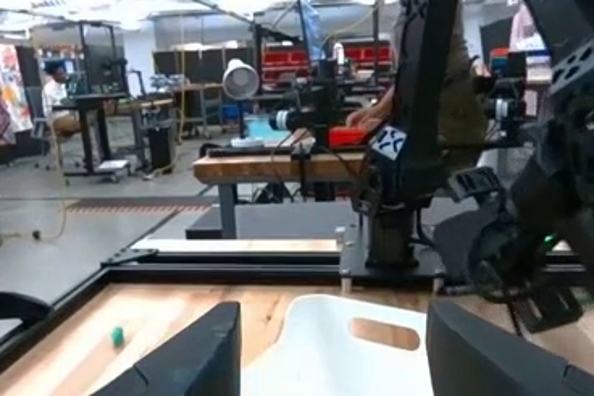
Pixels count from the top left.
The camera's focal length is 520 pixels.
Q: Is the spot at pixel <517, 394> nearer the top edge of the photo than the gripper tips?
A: No.
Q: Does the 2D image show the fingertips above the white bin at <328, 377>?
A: Yes.
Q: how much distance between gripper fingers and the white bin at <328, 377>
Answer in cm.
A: Approximately 31.2 centimetres.
